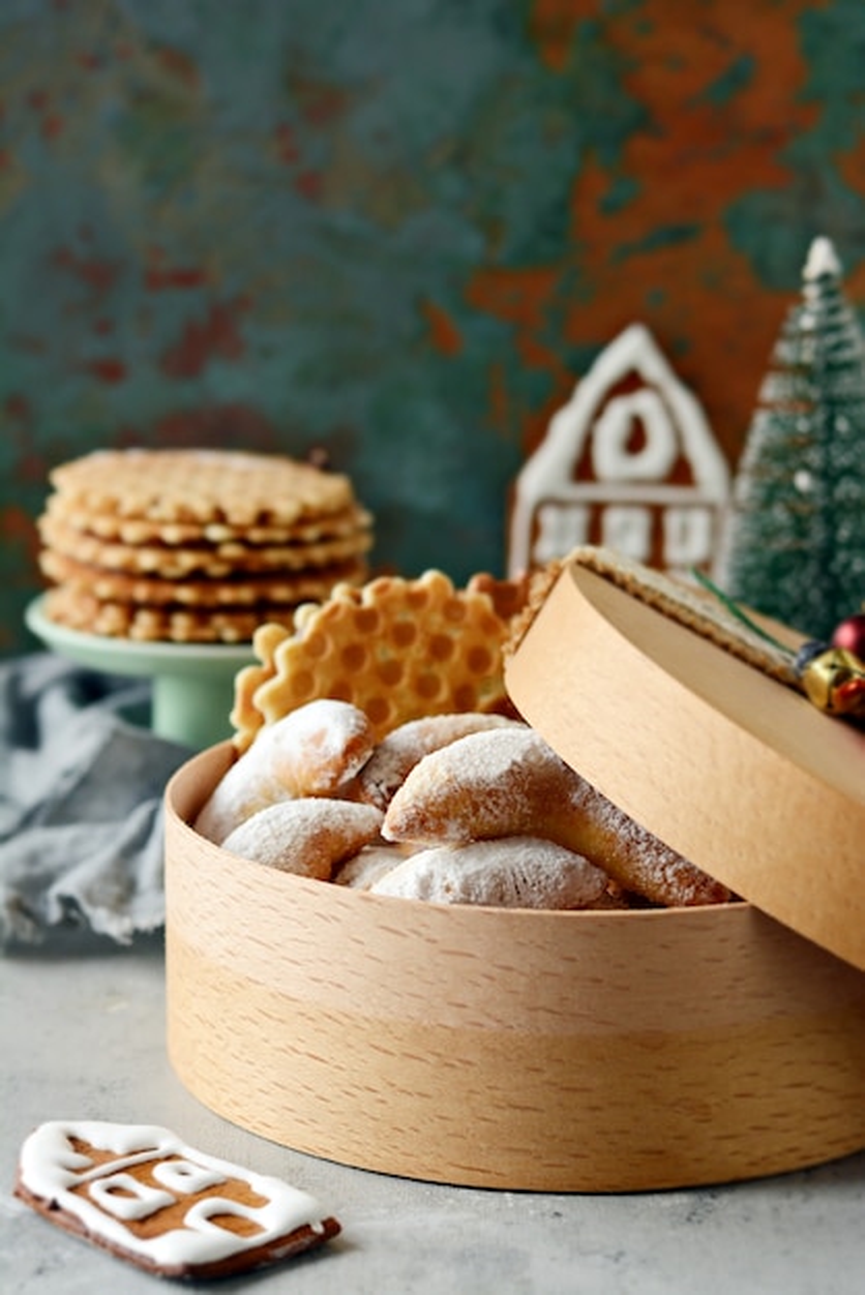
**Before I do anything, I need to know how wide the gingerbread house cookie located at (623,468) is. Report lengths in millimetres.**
61 millimetres

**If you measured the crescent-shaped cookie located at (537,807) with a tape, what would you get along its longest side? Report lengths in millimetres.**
67 millimetres

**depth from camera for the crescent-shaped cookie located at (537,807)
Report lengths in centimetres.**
57.1 centimetres

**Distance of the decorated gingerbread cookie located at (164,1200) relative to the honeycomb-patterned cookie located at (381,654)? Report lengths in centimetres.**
17.0 centimetres

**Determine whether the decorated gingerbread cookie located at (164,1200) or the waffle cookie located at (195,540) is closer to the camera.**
the decorated gingerbread cookie

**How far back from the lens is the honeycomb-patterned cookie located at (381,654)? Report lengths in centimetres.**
66.4 centimetres

